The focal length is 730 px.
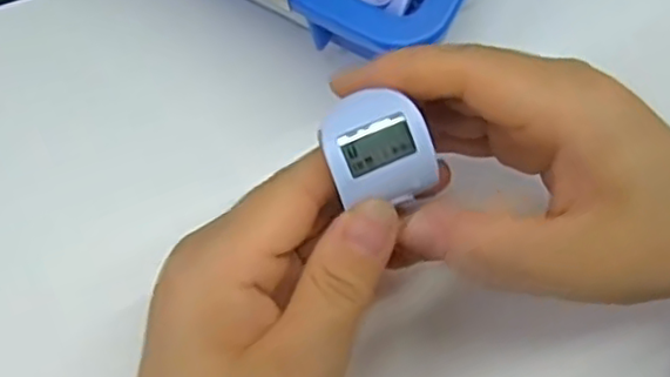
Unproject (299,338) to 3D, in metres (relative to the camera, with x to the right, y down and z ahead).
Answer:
(-0.009, 0.041, 0.208)

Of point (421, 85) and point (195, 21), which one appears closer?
point (421, 85)

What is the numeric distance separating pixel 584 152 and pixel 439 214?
4.6cm

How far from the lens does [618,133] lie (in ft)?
0.667

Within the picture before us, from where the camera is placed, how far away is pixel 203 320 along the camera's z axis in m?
0.209

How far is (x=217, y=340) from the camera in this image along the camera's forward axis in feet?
0.679

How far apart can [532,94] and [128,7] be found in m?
0.202

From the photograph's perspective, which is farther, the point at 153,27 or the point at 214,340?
the point at 153,27

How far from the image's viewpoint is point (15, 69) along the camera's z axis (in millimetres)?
326

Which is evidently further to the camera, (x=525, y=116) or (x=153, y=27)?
(x=153, y=27)

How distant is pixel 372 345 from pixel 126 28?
0.175 metres

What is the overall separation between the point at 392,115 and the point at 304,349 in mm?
70

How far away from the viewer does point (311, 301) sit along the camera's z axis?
0.214 metres

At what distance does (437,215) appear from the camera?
0.706 ft

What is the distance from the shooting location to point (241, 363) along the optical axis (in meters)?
0.206

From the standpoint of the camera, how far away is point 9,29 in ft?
1.074

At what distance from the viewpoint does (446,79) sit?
0.689ft

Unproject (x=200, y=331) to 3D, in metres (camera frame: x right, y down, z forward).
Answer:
(-0.036, 0.039, 0.208)

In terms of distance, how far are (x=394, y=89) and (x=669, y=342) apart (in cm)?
15.3

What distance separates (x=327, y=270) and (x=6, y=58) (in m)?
0.194

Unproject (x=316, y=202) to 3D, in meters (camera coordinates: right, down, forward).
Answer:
(-0.005, 0.004, 0.219)
